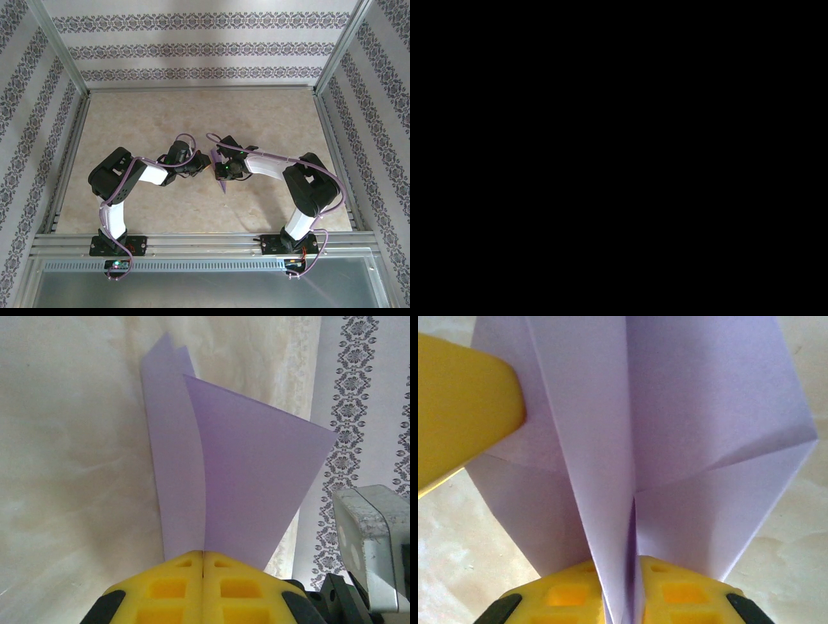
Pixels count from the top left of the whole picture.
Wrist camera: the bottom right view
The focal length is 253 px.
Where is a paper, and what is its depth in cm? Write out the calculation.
Position in the image: (706, 412)
Edges: (467, 470), (798, 470)
Size in pixels = 798 - 467 = 331 px
Real size ~ 10.4 cm
Distance = focal length * real size / size in pixels = 253 * 10.4 / 331 = 7.9 cm
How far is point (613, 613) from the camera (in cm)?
7.6
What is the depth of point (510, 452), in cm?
7.6
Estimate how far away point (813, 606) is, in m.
0.08
